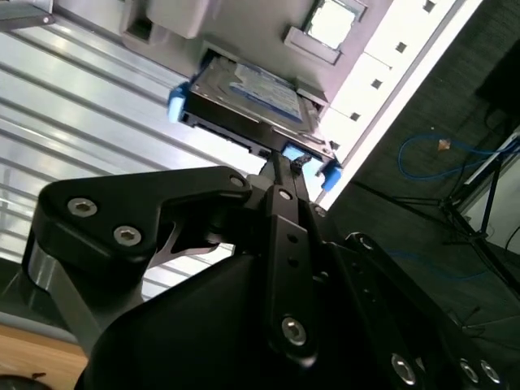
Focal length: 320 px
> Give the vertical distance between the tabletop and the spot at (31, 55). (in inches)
Its height is 0.0 inches.
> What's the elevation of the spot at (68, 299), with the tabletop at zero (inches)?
Its height is 11.8 inches.
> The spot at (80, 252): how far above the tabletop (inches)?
It's 11.6 inches up.
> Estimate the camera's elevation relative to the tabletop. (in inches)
The camera is at 13.6 inches.
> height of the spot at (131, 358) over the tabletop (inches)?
It's 12.4 inches up.
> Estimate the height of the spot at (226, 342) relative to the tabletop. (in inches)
It's 12.1 inches up.
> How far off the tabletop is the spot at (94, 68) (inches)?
It's 0.0 inches up.
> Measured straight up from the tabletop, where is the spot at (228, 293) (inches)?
It's 11.6 inches up.
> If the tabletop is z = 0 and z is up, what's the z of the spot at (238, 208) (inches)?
It's 10.0 inches up.
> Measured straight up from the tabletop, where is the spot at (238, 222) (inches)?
Its height is 10.1 inches.
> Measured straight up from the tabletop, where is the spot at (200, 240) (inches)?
Its height is 10.4 inches.
